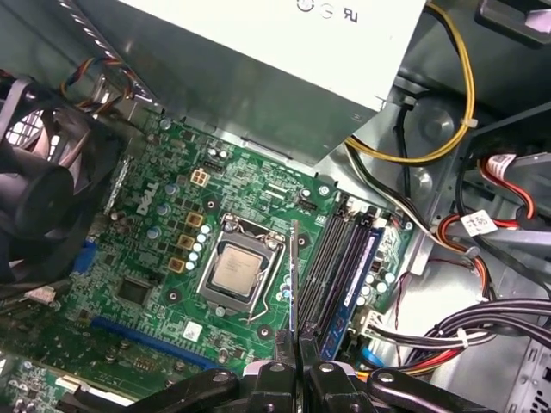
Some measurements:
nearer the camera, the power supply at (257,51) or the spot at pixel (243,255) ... power supply at (257,51)
